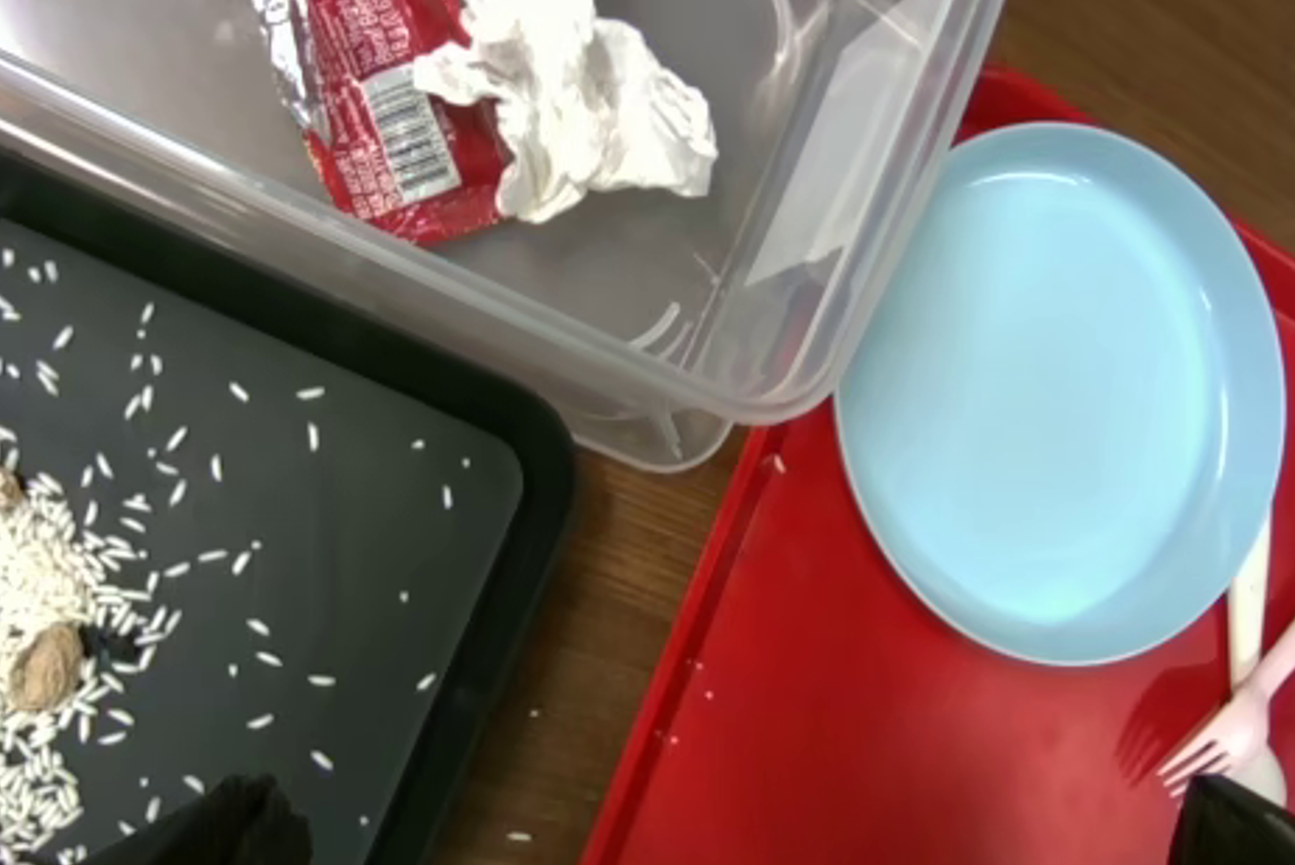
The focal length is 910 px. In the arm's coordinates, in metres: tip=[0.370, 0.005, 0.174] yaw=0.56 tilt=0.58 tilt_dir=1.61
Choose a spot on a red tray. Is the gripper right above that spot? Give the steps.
Red tray: at (885, 830)
Going straight down, the gripper lands at: (541, 635)
Gap right in the picture ≈ 0.115 m
Gap up in the picture ≈ -0.069 m
Picture right, in the arm's axes = (cos(yaw), sin(yaw)) = (cos(0.56), sin(0.56)) = (0.847, 0.531)
Picture up, in the arm's axes = (-sin(yaw), cos(yaw)) = (-0.531, 0.847)
Move = gap right * picture right + gap up * picture up = 0.115 * (0.847, 0.531) + (-0.069) * (-0.531, 0.847) = (0.134, 0.003) m
Goal = tip + move = (0.370, 0.005) + (0.134, 0.003) = (0.504, 0.008) m
Length of the move = sqrt(0.134^2 + 0.003^2) = 0.134 m
Lined up (within 0.02 m)? 0.134 >= 0.02, so no
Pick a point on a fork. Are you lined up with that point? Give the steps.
Fork: at (1226, 740)
Going straight down, the gripper lands at: (541, 635)
Gap right in the picture ≈ 0.243 m
Gap up in the picture ≈ -0.041 m
Picture right, in the arm's axes = (cos(yaw), sin(yaw)) = (cos(0.56), sin(0.56)) = (0.847, 0.531)
Picture up, in the arm's axes = (-sin(yaw), cos(yaw)) = (-0.531, 0.847)
Move = gap right * picture right + gap up * picture up = 0.243 * (0.847, 0.531) + (-0.041) * (-0.531, 0.847) = (0.228, 0.094) m
Goal = tip + move = (0.370, 0.005) + (0.228, 0.094) = (0.598, 0.099) m
Length of the move = sqrt(0.228^2 + 0.094^2) = 0.247 m
Lined up (within 0.02 m)? 0.247 >= 0.02, so no
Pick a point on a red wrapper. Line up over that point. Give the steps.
Red wrapper: at (412, 160)
Going straight down, the gripper lands at: (541, 635)
Gap right in the picture ≈ -0.040 m
Gap up in the picture ≈ 0.130 m
Picture right, in the arm's axes = (cos(yaw), sin(yaw)) = (cos(0.56), sin(0.56)) = (0.847, 0.531)
Picture up, in the arm's axes = (-sin(yaw), cos(yaw)) = (-0.531, 0.847)
Move = gap right * picture right + gap up * picture up = -0.040 * (0.847, 0.531) + 0.130 * (-0.531, 0.847) = (-0.103, 0.089) m
Goal = tip + move = (0.370, 0.005) + (-0.103, 0.089) = (0.267, 0.094) m
Length of the move = sqrt((-0.103)^2 + 0.089^2) = 0.136 m
Already lined up (within 0.02 m)? 0.136 >= 0.02, so no
